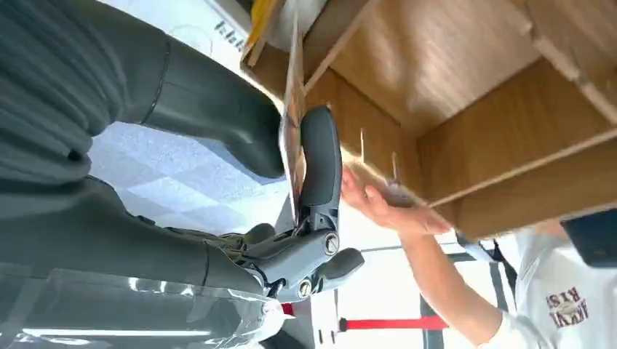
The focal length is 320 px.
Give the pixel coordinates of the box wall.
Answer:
[436,109]

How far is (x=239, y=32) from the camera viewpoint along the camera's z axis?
19.5 cm

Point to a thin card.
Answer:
[290,137]
